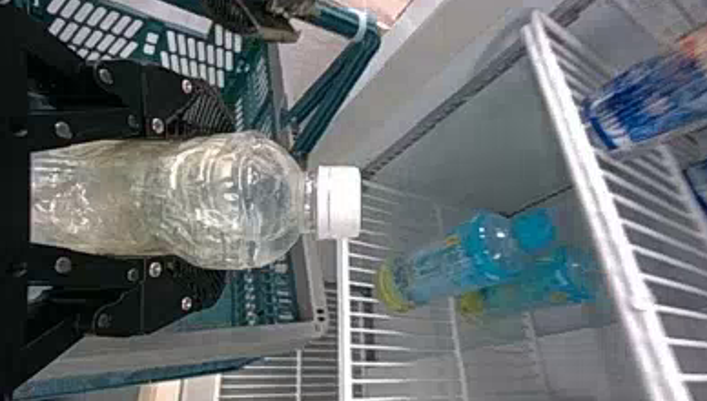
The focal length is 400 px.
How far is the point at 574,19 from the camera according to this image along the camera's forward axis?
31.4 centimetres

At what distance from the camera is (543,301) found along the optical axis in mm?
435

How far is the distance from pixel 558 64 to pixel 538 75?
1.5 centimetres

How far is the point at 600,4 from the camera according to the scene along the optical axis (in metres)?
0.30

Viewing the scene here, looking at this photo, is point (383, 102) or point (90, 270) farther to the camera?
point (383, 102)

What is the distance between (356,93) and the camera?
1.275ft

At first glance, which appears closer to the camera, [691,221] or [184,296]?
[184,296]

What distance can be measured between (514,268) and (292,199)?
10.43 inches

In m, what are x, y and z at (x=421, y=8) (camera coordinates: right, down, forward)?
(0.057, -0.160, 0.325)

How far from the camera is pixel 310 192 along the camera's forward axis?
155mm

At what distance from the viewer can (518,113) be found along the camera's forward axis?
1.363ft

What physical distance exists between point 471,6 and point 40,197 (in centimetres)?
29.9

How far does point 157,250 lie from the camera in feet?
0.47

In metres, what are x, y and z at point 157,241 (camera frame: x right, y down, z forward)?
(-0.070, 0.015, 0.142)

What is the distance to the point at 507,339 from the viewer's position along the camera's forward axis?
24.21 inches

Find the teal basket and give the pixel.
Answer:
[188, 354]

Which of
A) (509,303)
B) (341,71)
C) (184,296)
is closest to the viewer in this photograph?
(184,296)

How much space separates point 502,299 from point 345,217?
0.38 m
